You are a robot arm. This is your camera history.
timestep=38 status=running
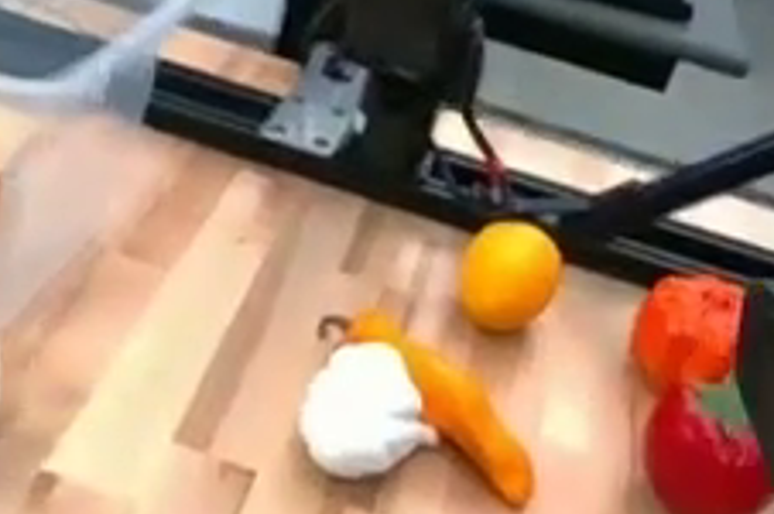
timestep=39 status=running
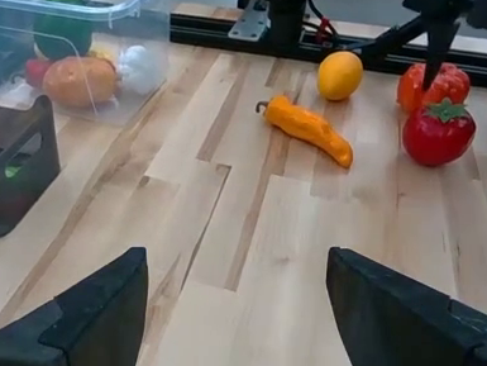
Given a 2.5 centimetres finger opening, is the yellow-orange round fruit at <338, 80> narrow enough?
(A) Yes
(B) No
(B)
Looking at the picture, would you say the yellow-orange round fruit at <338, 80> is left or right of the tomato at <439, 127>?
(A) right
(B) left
(B)
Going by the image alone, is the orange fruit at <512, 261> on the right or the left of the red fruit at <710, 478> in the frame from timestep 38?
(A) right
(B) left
(B)
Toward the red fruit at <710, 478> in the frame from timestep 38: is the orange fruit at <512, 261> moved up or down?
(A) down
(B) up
(A)
